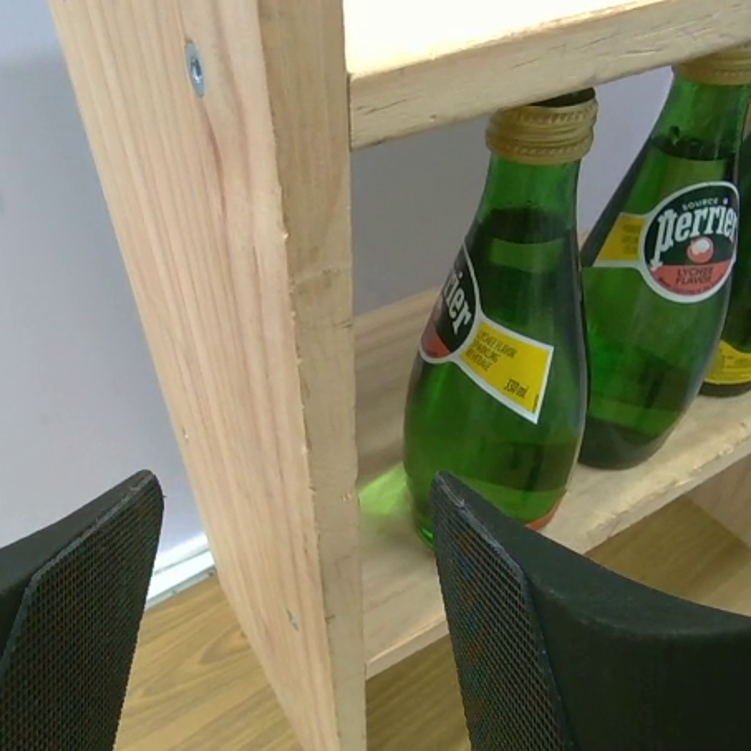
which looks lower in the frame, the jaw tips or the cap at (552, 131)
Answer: The jaw tips.
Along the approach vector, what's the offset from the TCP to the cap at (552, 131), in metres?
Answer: 0.081 metres.
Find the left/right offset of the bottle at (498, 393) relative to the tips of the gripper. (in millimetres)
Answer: 64 millimetres right.
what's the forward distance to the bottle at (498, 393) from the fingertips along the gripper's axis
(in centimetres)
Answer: 5.7 centimetres.
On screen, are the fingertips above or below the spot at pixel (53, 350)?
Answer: Below.
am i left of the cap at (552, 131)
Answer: Yes.
